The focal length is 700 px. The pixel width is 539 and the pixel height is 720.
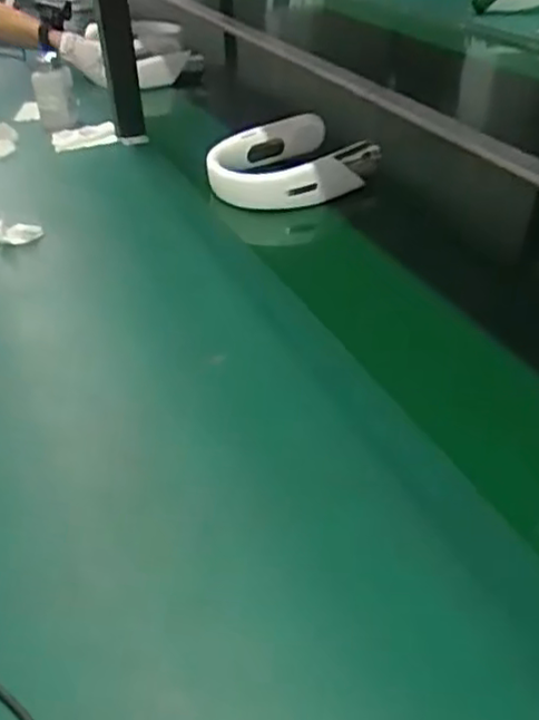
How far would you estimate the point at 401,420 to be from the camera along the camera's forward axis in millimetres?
558

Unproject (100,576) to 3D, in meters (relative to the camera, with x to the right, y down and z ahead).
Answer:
(-0.113, 0.147, 0.447)

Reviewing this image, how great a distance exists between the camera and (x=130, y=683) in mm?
376

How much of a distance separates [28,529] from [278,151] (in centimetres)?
72.3

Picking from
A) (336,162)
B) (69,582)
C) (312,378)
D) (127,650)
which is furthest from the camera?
(336,162)

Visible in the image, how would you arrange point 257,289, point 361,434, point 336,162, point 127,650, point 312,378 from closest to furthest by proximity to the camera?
point 127,650 → point 361,434 → point 312,378 → point 257,289 → point 336,162

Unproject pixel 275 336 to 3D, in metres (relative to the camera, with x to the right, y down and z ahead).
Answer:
(0.005, -0.019, 0.683)

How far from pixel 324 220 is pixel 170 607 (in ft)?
2.113

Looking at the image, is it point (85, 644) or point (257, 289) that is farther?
point (257, 289)

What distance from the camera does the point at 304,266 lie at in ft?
3.172

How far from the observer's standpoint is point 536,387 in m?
0.646

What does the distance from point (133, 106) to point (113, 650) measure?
1.015m

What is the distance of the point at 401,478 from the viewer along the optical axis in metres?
0.506

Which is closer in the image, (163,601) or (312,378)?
(163,601)

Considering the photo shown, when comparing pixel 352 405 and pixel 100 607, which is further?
pixel 352 405

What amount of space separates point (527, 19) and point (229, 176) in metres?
1.316

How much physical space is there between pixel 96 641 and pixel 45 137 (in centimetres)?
101.1

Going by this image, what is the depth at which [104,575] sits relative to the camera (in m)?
0.448

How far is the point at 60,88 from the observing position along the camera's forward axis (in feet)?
3.959

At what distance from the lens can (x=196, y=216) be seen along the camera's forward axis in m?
0.931

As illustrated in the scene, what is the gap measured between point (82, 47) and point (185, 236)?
77.3 cm

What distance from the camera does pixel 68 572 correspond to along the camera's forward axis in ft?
1.472

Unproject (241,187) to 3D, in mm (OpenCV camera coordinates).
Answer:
(-39, -213, 935)
